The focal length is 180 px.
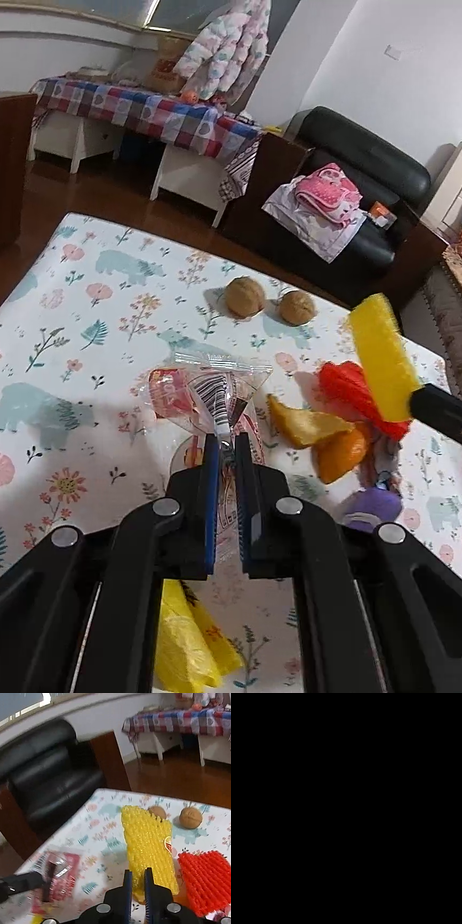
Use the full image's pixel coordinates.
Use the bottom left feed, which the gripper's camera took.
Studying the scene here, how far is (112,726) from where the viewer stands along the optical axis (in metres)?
1.855

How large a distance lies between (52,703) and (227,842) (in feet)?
5.688

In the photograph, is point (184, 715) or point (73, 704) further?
point (73, 704)

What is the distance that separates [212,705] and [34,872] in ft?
5.935

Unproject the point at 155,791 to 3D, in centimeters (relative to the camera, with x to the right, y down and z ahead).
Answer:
(31.6, -14.2, 138.6)

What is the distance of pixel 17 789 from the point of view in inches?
47.81

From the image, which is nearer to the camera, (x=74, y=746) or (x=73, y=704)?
(x=74, y=746)

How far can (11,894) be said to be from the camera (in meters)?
0.136

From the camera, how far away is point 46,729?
1.342 meters

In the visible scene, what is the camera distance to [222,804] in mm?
992

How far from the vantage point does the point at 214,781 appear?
1231 mm

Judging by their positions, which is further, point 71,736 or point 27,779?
point 71,736

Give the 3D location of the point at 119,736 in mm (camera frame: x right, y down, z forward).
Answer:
(30, -843, 1949)

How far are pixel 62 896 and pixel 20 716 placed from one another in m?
1.642

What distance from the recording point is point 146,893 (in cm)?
8.6

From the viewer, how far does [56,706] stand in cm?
142.1

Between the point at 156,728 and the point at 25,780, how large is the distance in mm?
1286
